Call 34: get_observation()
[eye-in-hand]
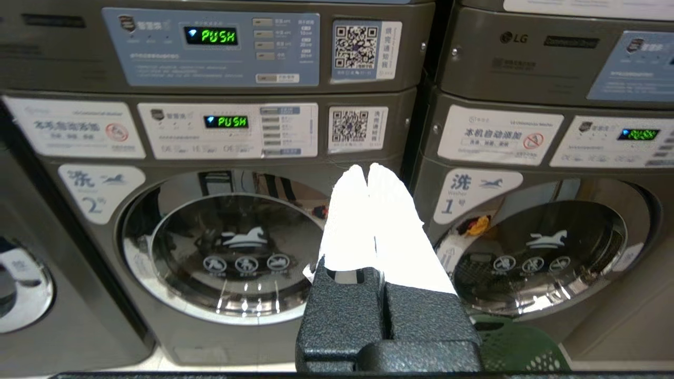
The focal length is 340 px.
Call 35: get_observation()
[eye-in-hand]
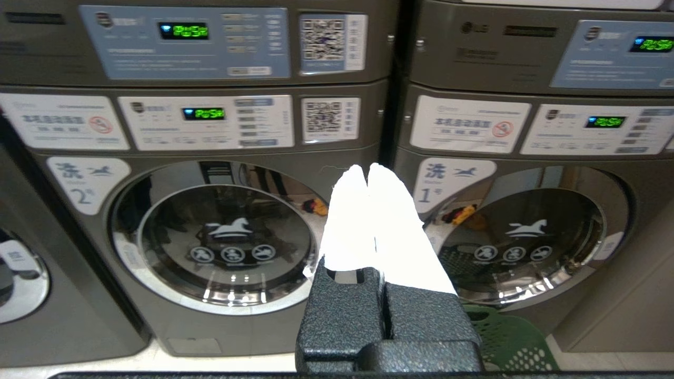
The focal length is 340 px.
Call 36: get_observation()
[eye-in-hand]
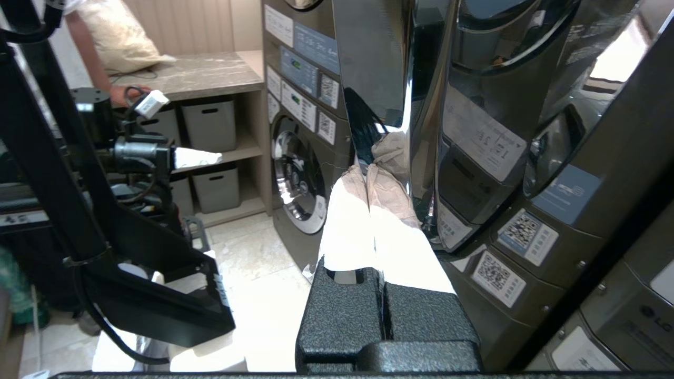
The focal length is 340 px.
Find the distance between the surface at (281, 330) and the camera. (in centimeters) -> 154.7 cm
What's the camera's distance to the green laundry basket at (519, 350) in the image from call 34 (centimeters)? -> 104.4 cm
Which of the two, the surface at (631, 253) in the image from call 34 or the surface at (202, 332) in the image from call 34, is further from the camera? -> The surface at (202, 332) in the image from call 34
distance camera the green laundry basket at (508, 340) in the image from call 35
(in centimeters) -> 104.8 cm
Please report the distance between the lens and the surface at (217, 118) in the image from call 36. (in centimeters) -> 175.4 cm
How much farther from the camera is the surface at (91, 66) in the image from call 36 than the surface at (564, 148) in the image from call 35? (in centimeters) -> 60.5 cm
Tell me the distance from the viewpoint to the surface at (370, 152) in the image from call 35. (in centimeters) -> 68.4 cm
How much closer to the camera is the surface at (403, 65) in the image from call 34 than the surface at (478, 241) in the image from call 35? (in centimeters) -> 30.3 cm
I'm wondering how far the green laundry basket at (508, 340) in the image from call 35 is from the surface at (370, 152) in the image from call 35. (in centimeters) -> 80.0 cm
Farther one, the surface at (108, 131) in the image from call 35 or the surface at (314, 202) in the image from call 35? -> The surface at (314, 202) in the image from call 35
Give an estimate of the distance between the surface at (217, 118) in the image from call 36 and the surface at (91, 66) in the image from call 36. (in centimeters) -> 59.1 cm
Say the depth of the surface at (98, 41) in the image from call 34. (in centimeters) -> 46.1 cm
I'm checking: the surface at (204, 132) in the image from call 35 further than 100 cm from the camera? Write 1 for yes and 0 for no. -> 0
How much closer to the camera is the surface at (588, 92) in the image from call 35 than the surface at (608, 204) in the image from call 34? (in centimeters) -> 15.1 cm
